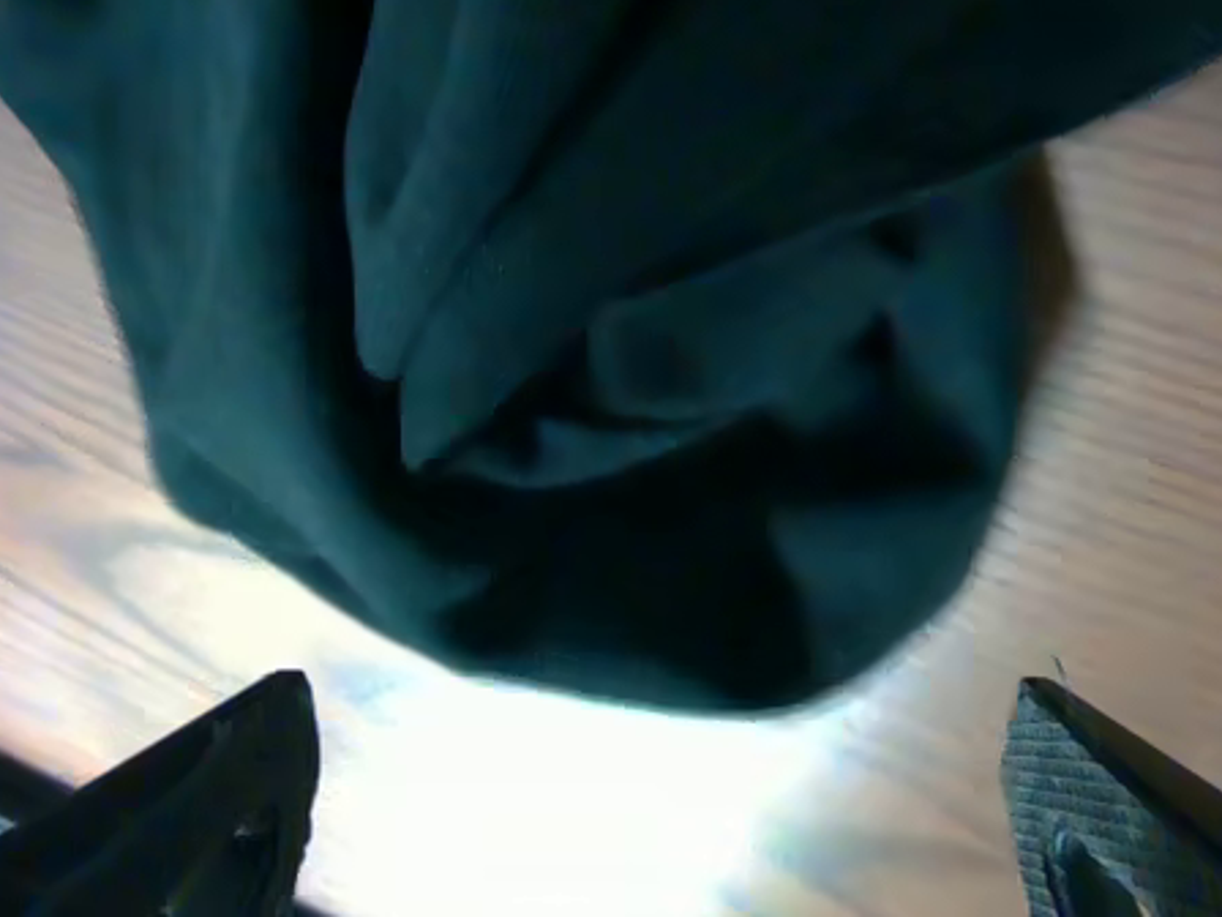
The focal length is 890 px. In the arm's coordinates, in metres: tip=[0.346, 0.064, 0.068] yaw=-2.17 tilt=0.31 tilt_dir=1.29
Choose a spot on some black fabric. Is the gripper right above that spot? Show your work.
Black fabric: at (549, 222)
Going straight down, the gripper lands at: (757, 487)
Error right in the image ≈ -0.020 m
Error up in the image ≈ 0.048 m
Image right, in the arm's axes = (cos(yaw), sin(yaw)) = (cos(-2.17), sin(-2.17)) = (-0.564, -0.826)
Image up, in the arm's axes = (-sin(yaw), cos(yaw)) = (0.826, -0.564)
Move = error right · image right + error up · image up = -0.020 · (-0.564, -0.826) + 0.048 · (0.826, -0.564) = (0.051, -0.011) m
New position = tip + move = (0.346, 0.064) + (0.051, -0.011) = (0.397, 0.053) m
Length of the move = √(0.051² + (-0.011)²) = 0.052 m
Lined up (within 0.02 m)? 0.052 ≥ 0.02, so no
